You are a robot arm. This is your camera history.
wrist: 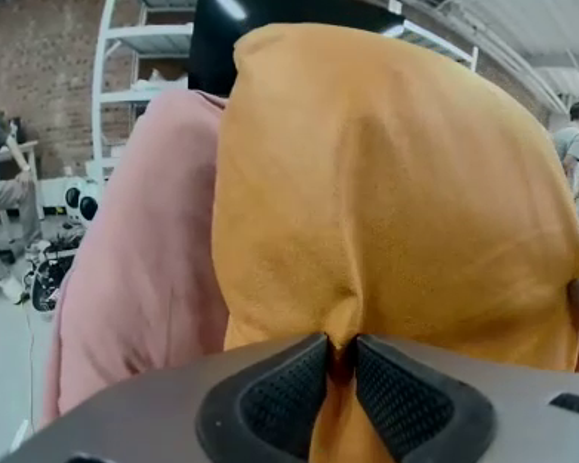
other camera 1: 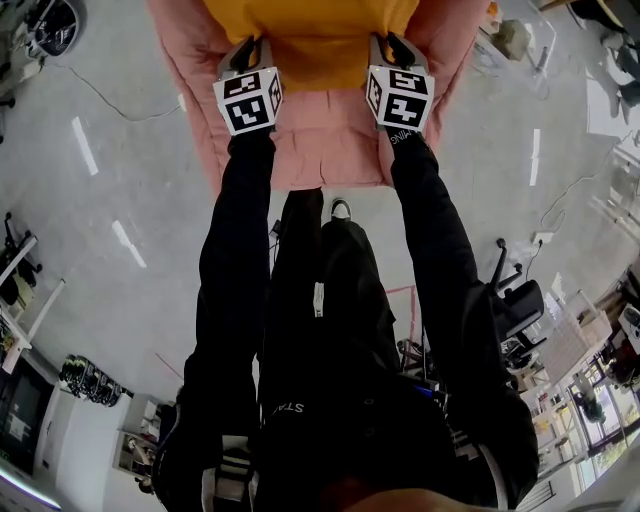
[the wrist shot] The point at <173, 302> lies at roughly seventeen centimetres from the camera.
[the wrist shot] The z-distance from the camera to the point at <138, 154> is nineteen centimetres.
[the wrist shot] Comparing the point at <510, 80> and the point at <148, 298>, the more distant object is the point at <510, 80>.
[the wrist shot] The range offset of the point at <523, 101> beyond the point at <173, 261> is one hundred ninety-eight centimetres.
